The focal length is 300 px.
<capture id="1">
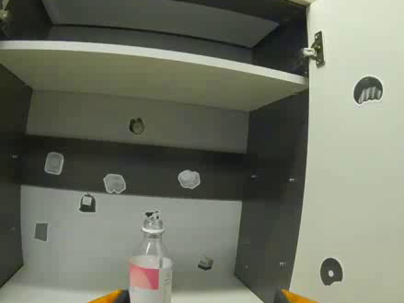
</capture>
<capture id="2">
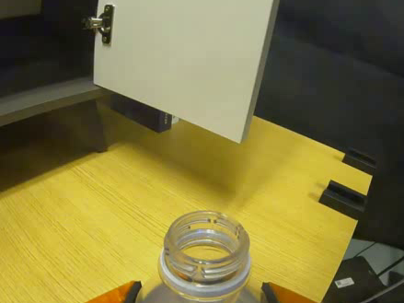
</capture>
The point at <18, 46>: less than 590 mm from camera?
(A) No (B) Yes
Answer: B
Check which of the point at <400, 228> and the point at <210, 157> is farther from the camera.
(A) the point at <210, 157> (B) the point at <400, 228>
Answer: B
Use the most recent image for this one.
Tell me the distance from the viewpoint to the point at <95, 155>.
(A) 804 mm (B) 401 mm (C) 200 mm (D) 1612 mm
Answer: B
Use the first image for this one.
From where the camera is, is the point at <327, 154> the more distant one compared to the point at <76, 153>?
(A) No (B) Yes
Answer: A
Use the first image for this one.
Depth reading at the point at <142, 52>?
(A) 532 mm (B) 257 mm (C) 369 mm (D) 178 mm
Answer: C
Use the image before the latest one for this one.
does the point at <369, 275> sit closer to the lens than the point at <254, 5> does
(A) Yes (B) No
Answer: A
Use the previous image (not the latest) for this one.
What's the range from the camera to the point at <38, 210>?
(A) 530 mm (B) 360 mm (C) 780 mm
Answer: A
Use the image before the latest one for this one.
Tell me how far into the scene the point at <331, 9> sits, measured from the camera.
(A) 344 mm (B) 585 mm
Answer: A
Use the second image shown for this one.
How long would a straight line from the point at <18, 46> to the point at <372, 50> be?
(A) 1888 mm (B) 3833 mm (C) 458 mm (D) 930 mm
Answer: D
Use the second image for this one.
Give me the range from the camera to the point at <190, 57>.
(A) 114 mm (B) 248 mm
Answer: B
